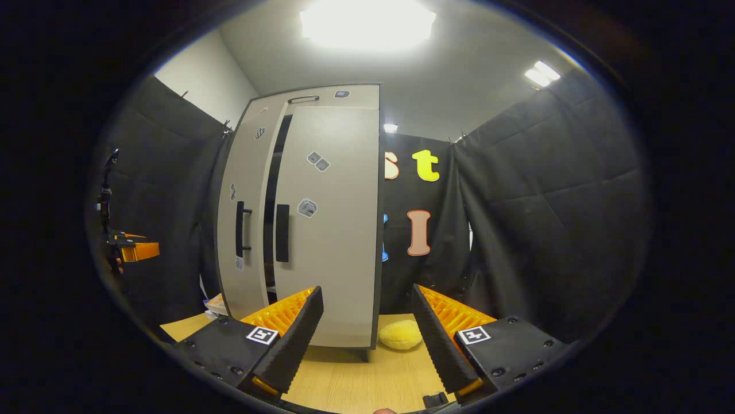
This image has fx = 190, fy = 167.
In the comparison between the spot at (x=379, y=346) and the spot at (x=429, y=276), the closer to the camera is the spot at (x=379, y=346).
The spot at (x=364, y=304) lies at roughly 412 mm from the camera.
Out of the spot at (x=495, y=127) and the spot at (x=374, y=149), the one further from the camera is the spot at (x=495, y=127).
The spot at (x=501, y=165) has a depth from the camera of 749 mm.
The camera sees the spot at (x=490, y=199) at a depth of 835 mm.
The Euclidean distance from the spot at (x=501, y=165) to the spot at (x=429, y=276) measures 855 mm.
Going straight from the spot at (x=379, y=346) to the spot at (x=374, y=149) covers 820 mm.
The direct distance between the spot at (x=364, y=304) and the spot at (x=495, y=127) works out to 1165 mm.
